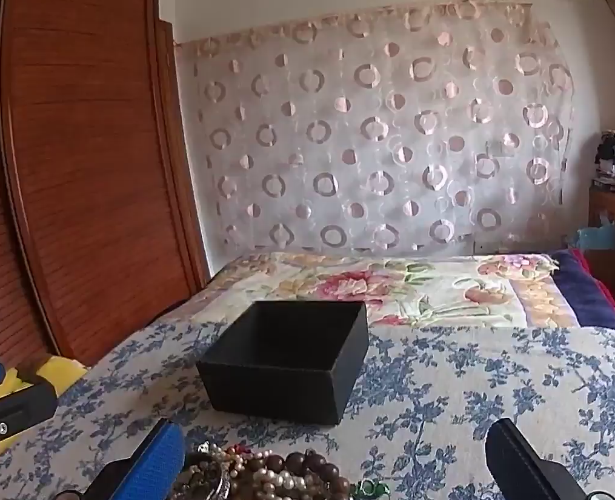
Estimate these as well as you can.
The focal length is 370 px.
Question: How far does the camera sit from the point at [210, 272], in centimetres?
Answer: 260.9

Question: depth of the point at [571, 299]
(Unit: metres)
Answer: 0.975

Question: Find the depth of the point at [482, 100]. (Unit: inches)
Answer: 72.4

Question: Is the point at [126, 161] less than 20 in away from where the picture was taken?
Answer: No.

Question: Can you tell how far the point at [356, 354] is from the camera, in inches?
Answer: 13.4

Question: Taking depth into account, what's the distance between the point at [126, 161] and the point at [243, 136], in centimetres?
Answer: 118.9

